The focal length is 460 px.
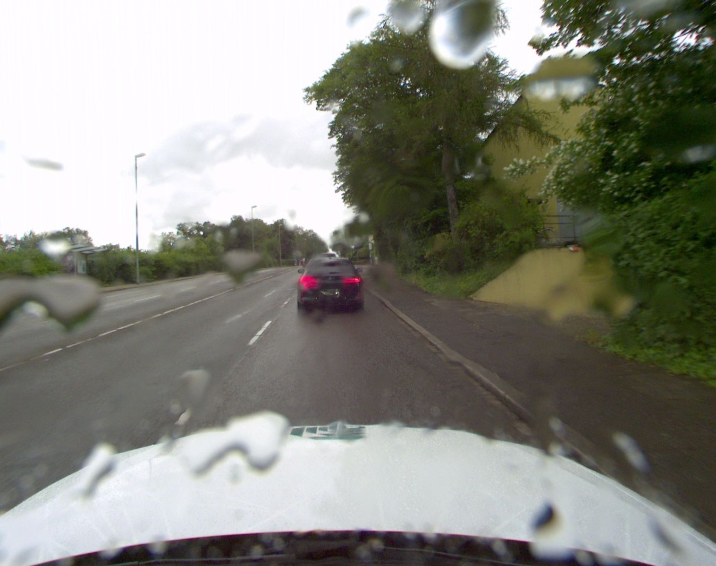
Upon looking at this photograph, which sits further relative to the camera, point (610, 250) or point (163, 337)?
point (163, 337)

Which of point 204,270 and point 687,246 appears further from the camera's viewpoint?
point 204,270

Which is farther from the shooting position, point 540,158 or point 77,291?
point 77,291

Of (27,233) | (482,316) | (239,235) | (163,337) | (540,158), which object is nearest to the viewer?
(540,158)

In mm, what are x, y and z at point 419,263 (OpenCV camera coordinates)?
(2609, -897, 20394)

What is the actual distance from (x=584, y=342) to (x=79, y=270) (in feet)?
104

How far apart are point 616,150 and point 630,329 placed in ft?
8.64

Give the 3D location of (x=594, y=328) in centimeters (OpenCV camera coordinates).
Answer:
(403, 74, 833)

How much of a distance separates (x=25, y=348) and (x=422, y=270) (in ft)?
48.8

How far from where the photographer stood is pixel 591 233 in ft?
22.7

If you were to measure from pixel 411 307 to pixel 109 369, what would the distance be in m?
8.19

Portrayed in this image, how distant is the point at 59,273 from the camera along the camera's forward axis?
77.2ft

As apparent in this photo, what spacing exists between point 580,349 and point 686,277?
182 centimetres

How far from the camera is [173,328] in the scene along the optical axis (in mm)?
10035

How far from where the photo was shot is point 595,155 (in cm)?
696

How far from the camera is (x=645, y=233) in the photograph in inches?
232

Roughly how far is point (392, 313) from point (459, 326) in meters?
2.97

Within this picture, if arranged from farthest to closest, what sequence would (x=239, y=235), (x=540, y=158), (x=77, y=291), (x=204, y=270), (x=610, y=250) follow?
(x=239, y=235), (x=204, y=270), (x=77, y=291), (x=540, y=158), (x=610, y=250)

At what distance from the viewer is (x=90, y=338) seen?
8.88 meters

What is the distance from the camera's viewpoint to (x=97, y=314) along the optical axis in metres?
13.8

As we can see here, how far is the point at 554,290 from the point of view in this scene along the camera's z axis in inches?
629

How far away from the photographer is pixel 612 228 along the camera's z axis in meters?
6.79

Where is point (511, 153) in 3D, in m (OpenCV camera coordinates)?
(7.90, -6.71, 24.24)
